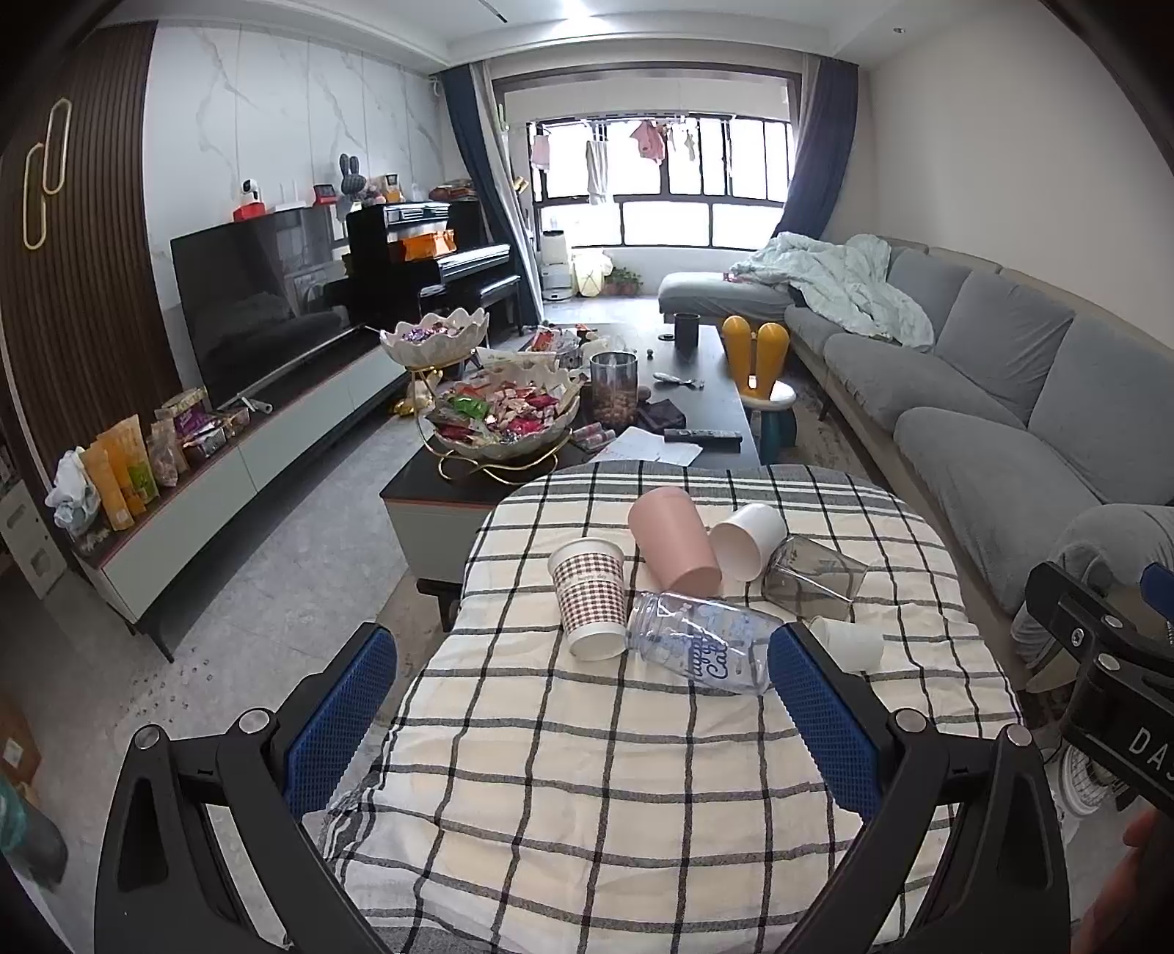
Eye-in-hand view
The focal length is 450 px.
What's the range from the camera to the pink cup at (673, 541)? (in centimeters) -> about 41.8 cm
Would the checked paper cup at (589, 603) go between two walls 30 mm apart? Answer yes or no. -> no
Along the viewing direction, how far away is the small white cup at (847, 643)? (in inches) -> about 12.4 in
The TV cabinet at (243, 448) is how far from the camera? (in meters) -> about 1.187 m
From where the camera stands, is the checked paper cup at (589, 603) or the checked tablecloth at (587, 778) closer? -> the checked tablecloth
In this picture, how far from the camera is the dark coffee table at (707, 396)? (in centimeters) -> about 106.0 cm
